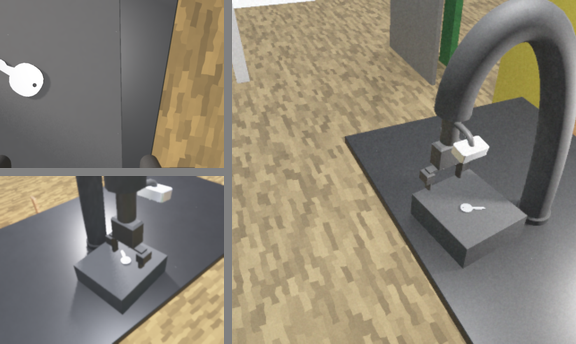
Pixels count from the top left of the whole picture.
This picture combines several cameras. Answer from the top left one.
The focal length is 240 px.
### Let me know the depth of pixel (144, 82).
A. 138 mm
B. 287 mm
B

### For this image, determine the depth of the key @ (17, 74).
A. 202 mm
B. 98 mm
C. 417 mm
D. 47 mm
A

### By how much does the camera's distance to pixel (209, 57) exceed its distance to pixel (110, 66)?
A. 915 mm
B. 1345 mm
A

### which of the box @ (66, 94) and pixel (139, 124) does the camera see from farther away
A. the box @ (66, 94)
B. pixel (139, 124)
B

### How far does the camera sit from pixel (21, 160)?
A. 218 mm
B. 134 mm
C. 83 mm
A

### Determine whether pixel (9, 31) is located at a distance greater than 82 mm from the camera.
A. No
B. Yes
B

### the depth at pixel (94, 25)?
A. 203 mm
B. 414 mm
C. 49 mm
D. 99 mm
A

